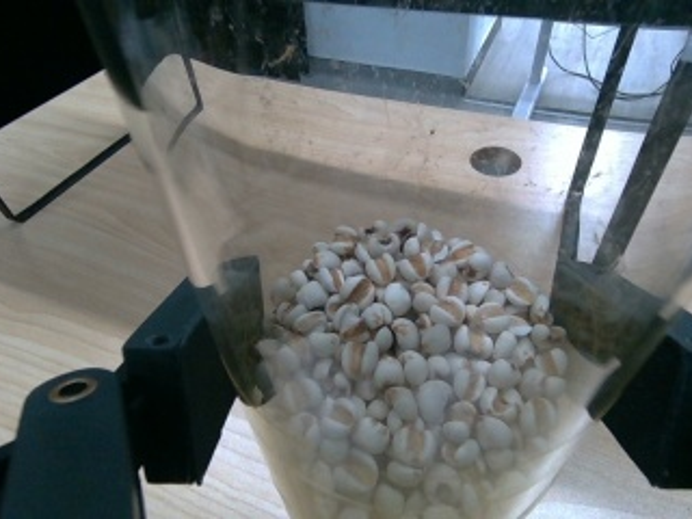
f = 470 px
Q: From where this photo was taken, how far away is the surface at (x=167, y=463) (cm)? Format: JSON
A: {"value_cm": 7.3}
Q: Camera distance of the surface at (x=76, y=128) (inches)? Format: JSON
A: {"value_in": 21.1}
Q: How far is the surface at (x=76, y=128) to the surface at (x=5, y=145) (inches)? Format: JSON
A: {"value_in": 2.9}
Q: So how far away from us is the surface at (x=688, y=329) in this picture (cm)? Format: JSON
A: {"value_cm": 7.1}
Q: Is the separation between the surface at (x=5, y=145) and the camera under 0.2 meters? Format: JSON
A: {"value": false}
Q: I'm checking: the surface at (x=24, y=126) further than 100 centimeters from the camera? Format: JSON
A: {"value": false}
